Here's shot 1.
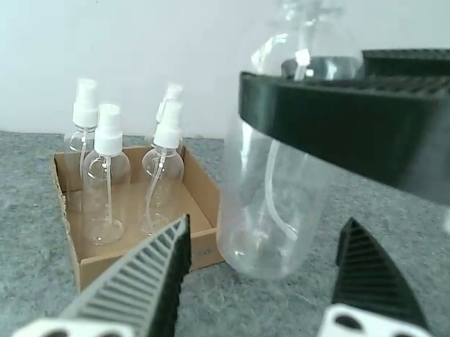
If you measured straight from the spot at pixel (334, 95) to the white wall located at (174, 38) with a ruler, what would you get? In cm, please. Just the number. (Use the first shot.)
43.9

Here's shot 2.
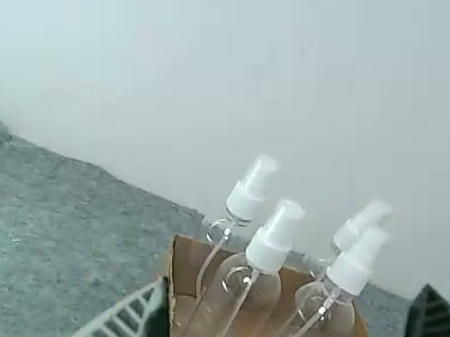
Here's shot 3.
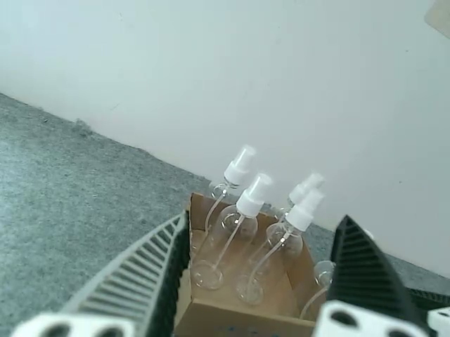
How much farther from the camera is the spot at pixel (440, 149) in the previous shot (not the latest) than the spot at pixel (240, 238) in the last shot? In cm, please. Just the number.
18.0

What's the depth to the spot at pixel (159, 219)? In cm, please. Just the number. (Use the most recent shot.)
40.8

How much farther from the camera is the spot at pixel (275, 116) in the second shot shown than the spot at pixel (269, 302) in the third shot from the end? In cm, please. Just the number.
18.0

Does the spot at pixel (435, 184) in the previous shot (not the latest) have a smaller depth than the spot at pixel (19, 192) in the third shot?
No.

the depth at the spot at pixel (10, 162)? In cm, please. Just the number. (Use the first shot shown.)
40.5

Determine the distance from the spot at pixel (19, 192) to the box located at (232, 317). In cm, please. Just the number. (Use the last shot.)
26.6

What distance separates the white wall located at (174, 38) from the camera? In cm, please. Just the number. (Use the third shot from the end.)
46.7

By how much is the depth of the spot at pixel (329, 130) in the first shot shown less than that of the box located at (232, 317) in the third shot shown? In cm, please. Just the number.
19.6

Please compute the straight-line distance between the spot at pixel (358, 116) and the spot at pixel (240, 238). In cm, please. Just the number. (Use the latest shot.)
29.1

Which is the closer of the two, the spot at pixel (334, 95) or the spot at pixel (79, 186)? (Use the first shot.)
spot at pixel (334, 95)

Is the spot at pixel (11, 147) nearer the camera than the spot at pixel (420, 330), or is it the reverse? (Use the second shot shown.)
spot at pixel (420, 330)

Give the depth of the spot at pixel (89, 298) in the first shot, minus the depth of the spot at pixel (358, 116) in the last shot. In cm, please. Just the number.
-40.2

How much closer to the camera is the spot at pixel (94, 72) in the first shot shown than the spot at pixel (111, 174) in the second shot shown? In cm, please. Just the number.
7.8

